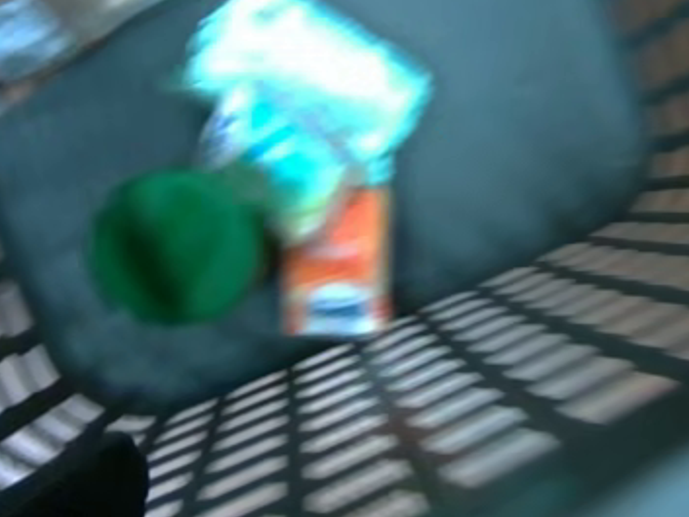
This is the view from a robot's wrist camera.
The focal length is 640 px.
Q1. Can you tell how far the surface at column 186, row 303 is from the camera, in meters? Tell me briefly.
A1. It's about 0.278 m away.

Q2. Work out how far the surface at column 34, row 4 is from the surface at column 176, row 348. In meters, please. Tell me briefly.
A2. Looks like 0.175 m.

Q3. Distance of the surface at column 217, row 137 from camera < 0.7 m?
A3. yes

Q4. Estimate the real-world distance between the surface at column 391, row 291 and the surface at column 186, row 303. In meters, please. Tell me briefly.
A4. The distance is about 0.126 m.

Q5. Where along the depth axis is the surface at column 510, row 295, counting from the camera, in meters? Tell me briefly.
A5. The camera is 0.308 m from the surface at column 510, row 295.

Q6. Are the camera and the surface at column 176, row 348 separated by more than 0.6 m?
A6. no

